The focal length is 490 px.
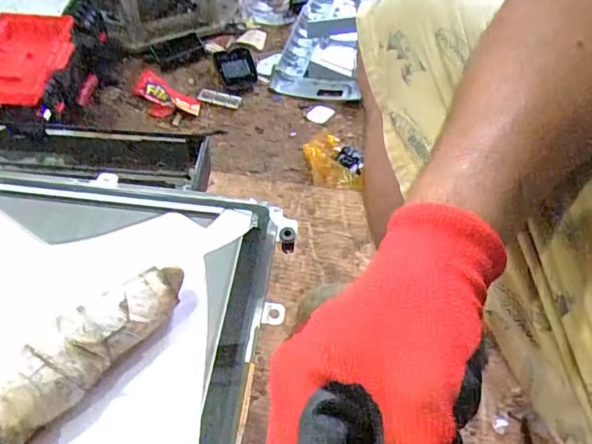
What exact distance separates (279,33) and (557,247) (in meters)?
0.94

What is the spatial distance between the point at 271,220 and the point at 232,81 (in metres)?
0.72

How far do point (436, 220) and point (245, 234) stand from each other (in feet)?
0.56

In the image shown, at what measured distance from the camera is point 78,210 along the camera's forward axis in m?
0.37

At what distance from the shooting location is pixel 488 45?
280 mm

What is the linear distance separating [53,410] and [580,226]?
32.4 cm

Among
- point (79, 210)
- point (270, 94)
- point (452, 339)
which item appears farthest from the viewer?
point (270, 94)

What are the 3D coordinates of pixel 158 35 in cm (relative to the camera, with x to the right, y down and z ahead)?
(-29.4, -39.7, 105.6)

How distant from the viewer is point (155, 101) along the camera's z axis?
1.00m

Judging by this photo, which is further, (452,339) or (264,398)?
(264,398)

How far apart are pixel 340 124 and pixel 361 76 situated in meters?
0.56

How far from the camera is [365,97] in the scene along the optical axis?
0.42 metres

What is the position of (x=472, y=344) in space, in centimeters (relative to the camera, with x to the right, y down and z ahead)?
(6.6, 4.6, 18.5)

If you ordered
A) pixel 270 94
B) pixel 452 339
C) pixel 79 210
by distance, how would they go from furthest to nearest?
pixel 270 94, pixel 79 210, pixel 452 339

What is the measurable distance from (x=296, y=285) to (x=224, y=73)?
1.687 ft

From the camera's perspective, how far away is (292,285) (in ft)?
2.39

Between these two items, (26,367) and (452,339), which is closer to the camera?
(452,339)

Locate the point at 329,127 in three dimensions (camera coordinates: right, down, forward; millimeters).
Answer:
(65, -183, 962)

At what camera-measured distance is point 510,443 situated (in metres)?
0.61

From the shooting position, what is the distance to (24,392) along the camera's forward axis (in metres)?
0.26

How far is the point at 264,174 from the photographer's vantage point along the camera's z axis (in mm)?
874

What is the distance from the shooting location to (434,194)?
23.1 centimetres

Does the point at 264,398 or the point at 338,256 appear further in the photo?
the point at 338,256
